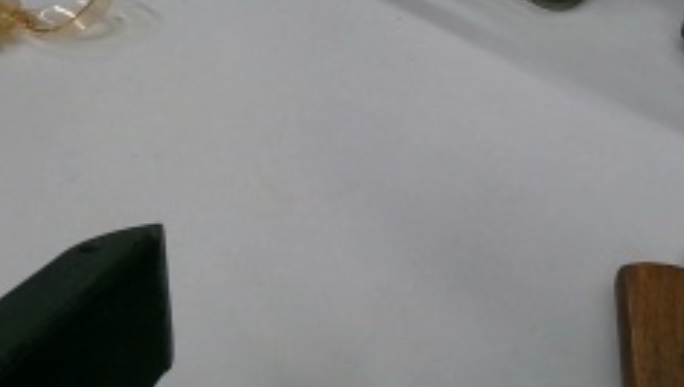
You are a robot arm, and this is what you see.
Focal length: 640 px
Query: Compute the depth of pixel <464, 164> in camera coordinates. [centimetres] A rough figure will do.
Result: 18cm
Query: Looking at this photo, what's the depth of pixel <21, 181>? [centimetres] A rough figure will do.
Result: 21cm
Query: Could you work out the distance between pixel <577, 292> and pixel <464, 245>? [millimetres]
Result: 30mm
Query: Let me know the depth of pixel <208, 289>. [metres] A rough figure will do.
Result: 0.17m
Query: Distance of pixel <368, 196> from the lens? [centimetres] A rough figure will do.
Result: 18cm
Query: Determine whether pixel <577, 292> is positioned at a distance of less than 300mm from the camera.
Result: yes
